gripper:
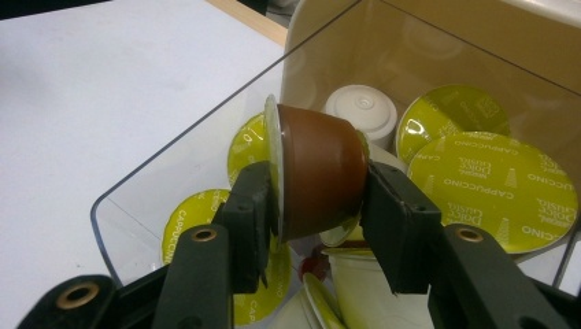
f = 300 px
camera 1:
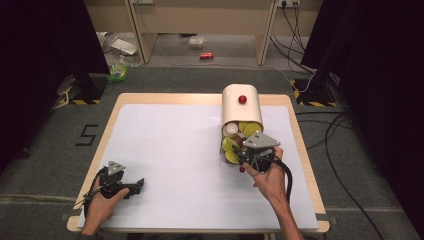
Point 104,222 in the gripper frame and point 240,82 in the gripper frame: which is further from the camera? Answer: That would be point 240,82 in the gripper frame.
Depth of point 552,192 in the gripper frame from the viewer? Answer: Approximately 10.0 cm.
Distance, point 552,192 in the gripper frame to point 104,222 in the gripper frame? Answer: Roughly 27.2 cm.
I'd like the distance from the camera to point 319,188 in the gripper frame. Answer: Approximately 8.7 cm.
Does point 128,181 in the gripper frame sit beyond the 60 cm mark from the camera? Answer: No.
